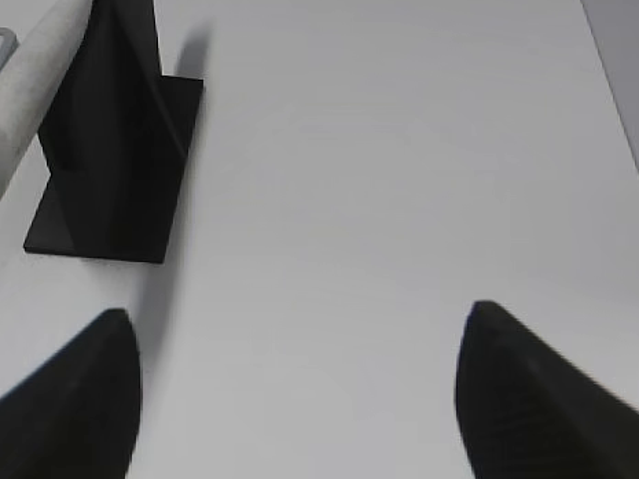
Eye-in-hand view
How far is the spot at column 55, row 129 from me, looking through this camera? A rough figure will do. Answer: 12 inches
Estimate the distance that separates the spot at column 342, row 323 and the spot at column 535, row 328. A rough figure will do. Answer: 4 inches
The spot at column 535, row 328 vs the spot at column 176, row 72: is the first one farther from the camera? Return a boolean. Answer: false
Taking depth into account, what's the distance between the spot at column 55, row 129 and the spot at column 30, row 89? A rough figure will do. Answer: 2 inches
